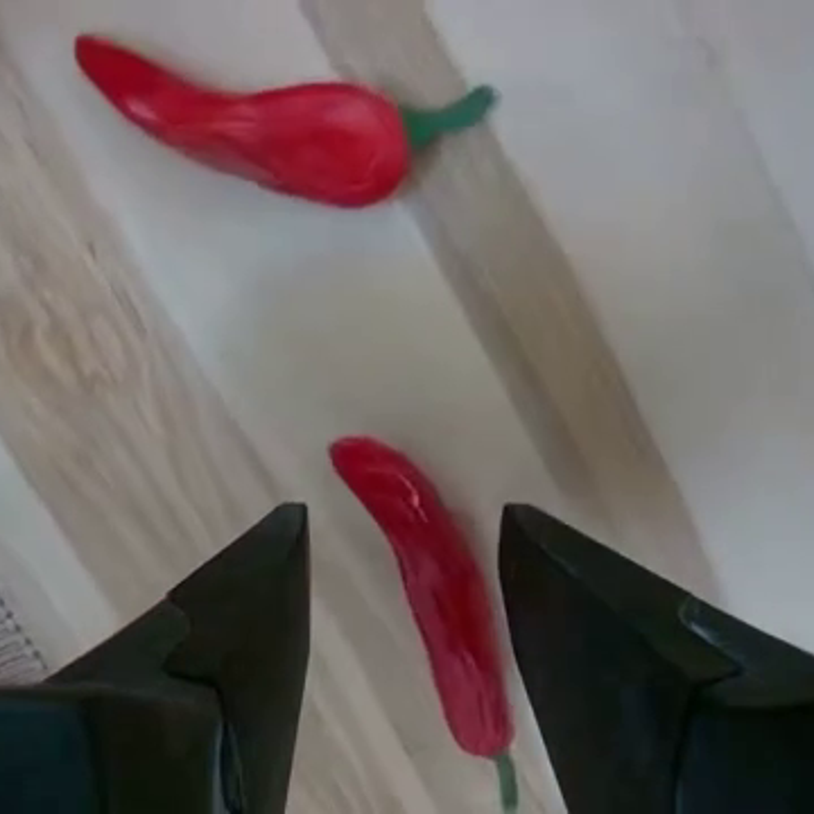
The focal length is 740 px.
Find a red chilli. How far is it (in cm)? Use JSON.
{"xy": [392, 487], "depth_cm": 11.7}
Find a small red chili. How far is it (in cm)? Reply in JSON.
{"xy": [317, 139], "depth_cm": 9.8}
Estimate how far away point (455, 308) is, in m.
0.110
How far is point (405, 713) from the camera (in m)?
0.135
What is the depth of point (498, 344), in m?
0.110
